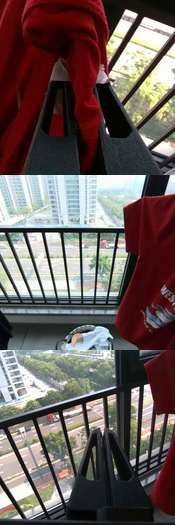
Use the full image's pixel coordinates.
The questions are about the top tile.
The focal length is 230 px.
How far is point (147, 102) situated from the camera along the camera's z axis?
93.3 centimetres

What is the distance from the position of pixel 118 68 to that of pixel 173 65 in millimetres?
177

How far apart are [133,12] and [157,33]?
10.0cm

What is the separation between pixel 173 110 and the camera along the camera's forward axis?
0.937m

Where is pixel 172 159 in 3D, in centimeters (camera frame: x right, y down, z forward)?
(39.9, 34.5, 116.6)

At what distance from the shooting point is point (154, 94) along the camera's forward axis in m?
0.894

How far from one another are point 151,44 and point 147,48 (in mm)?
17

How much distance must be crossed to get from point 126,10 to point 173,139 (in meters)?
0.662

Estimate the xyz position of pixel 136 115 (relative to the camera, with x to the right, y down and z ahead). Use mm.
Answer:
(197, 114, 983)

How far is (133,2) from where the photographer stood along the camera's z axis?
63.3 centimetres

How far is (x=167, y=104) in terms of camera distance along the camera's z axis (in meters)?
0.914

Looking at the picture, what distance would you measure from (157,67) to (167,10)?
205mm

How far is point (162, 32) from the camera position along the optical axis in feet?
2.331

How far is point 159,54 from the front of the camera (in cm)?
74.1

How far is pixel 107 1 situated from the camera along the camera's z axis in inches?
25.11

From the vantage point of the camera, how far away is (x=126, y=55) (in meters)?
0.791

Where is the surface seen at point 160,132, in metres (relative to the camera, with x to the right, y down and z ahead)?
(0.311, 0.194, 1.040)
